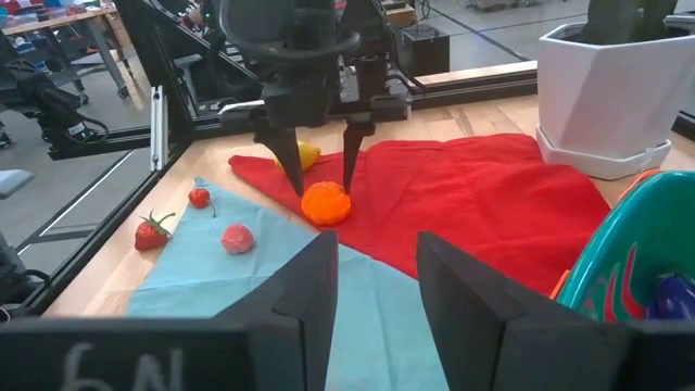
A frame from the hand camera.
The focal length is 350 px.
So is the orange @ (x=326, y=203) left of the fingers, or right of them? left
distance camera the orange @ (x=326, y=203) 373 millimetres
